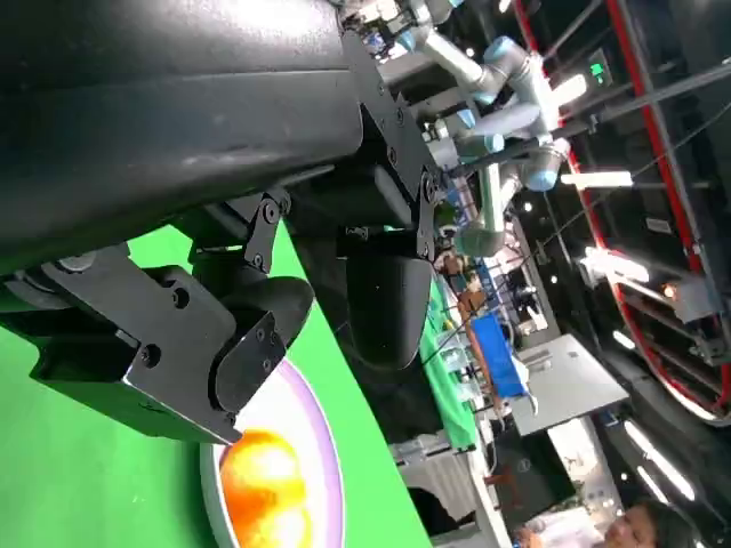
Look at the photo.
I'm trying to figure out if the spot at pixel (556, 460) or the spot at pixel (633, 448) is closer to the camera. Which?
[A] the spot at pixel (556, 460)
[B] the spot at pixel (633, 448)
A
Tell me if the plate seen at (310, 433) is beyond 0.2 m from the camera.
[A] Yes
[B] No
A
Please tell me the depth of the spot at pixel (703, 330) as seen from the camera.
[A] 4.44 m
[B] 2.23 m
A
Give the depth of the spot at pixel (459, 62) relative to the camera.
[A] 1.73 m
[B] 3.00 m
A
